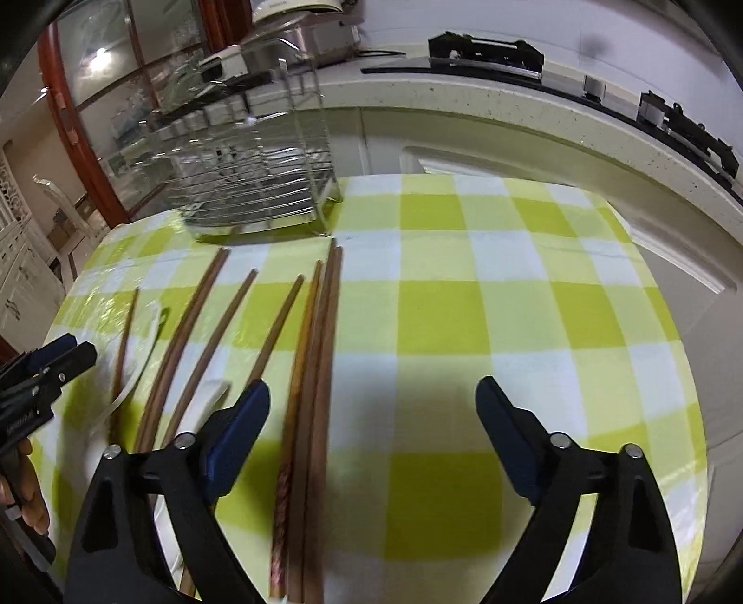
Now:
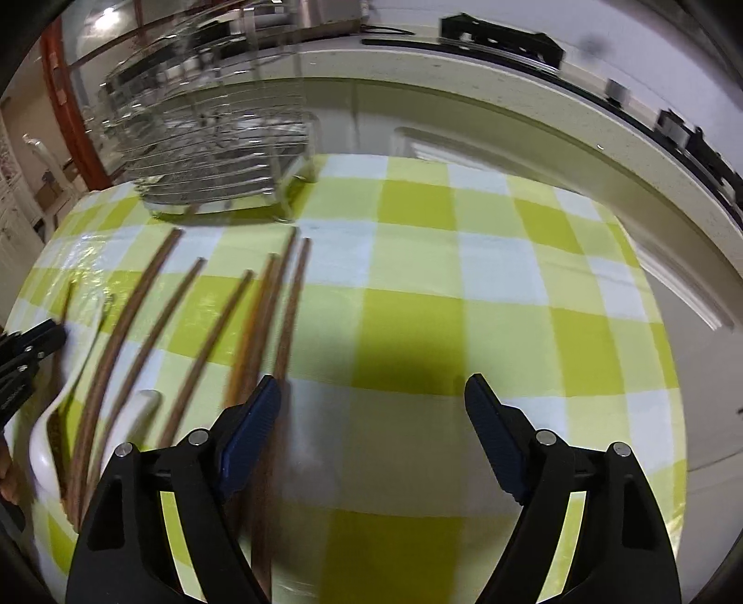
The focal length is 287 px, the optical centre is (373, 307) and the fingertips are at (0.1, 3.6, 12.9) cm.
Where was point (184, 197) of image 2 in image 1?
[231, 219]
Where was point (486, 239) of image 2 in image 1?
[491, 233]
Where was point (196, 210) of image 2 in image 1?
[241, 230]
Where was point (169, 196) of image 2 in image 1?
[216, 219]
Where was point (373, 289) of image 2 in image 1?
[403, 281]
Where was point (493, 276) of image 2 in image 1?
[500, 262]
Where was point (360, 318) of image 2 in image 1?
[396, 305]
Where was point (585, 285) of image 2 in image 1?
[580, 262]
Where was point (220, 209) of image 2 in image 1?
[263, 228]
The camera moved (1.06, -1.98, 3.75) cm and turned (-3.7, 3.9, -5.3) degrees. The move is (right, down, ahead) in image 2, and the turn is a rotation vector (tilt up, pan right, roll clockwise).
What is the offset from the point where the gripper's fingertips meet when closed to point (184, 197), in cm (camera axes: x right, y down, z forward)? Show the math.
Match in image 1: (231, 219)
Lens distortion: too large to triangulate
Depth by eye ≈ 16.8 cm
Right of the camera ≈ -14.1 cm
Down from the camera ≈ -8.1 cm
Offset = (right, down, depth) - fingertips = (-14.1, -8.1, 16.8) - (0.1, 3.6, 12.9) = (-14.2, -11.7, 3.9) cm
If I closed now, would that point be between the fingertips? no
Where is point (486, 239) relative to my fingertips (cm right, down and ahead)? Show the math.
Match in image 1: (491, 233)
Lens distortion: small
Without the rotation = (491, 233) rotated by (3.7, -3.9, 5.3) degrees = (478, 225)
Disparity in y = 225 - 239 = -14 px
Pixels from centre = 225 - 307 = -82 px
Depth = (focal length · move down - pixels from centre · move ahead) / disparity = (287 · (-1.98) - (-82) · 3.75) / (-14) = (-568.26 - (-307.5)) / (-14) = -260.76 / (-14) = 18.6 cm
Right of the camera ≈ 7.9 cm
Down from the camera ≈ -4.7 cm
Offset = (right, down, depth) - fingertips = (7.9, -4.7, 18.6) - (0.1, 3.6, 12.9) = (7.8, -8.3, 5.7) cm
If I closed now, would that point be between the fingertips? no
